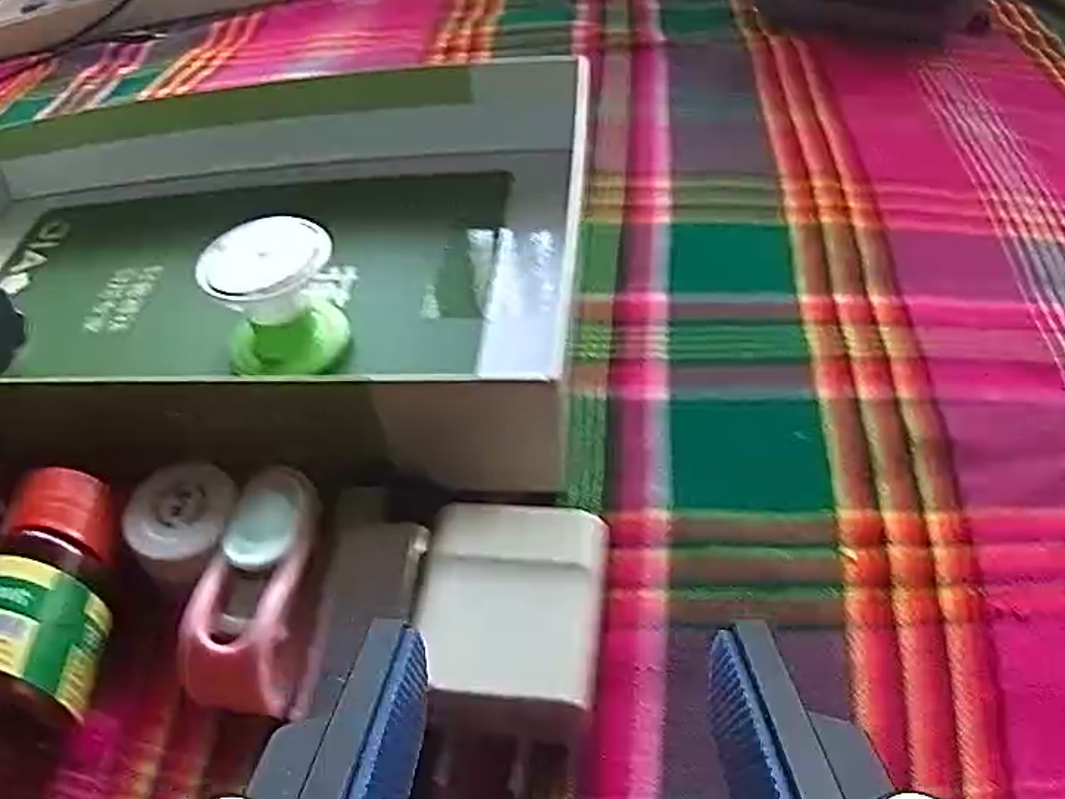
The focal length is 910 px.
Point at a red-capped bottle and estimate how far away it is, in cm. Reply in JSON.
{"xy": [37, 596], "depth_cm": 15.4}
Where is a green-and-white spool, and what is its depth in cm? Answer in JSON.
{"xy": [275, 302], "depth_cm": 20.8}
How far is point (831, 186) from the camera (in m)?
0.283
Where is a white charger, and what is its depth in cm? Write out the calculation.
Location: (515, 618)
Endpoints: (415, 612), (600, 628)
Size in the image = sqrt((600 - 415)^2 + (628 - 612)^2) = 186 px
Real size ≈ 3.3 cm
Depth = focal length * real size / size in the image = 910 * 3.3 / 186 = 16.1 cm
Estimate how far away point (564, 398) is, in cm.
18.1
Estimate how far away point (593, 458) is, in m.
0.208
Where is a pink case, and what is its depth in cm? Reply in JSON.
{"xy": [243, 596], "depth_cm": 16.7}
